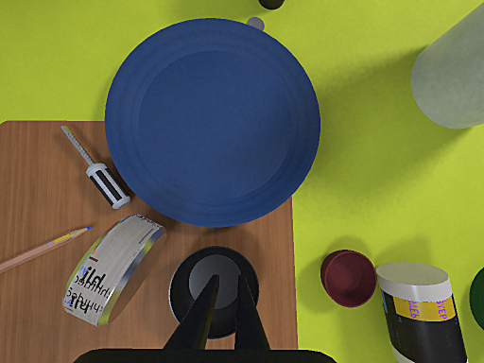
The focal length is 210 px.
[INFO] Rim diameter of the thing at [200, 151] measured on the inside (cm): 22.9
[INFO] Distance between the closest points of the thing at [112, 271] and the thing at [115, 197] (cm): 2.1
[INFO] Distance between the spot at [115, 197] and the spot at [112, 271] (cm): 8.7
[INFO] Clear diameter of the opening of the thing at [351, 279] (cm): 5.4
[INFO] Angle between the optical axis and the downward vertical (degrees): 7
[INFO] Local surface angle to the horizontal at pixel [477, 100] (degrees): 87
